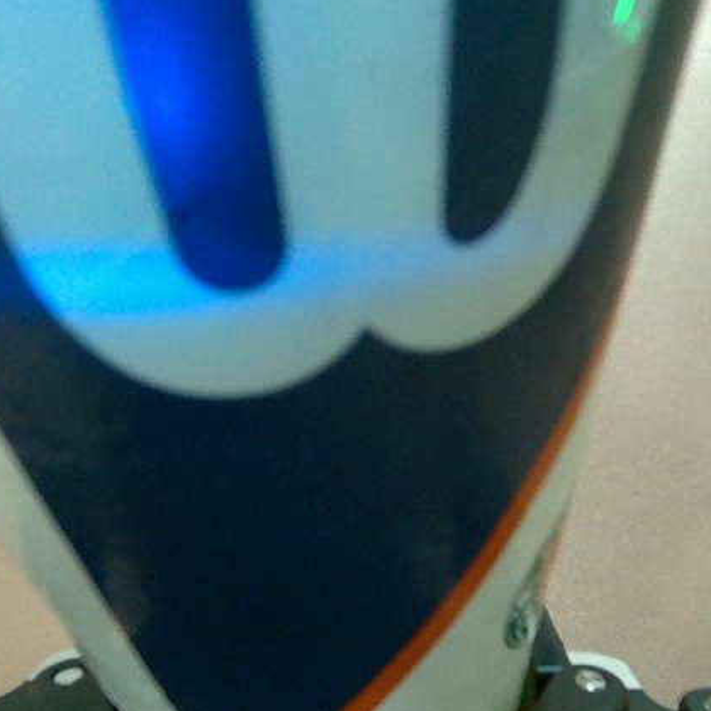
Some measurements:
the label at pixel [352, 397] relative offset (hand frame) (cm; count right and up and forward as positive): +1, +7, -10
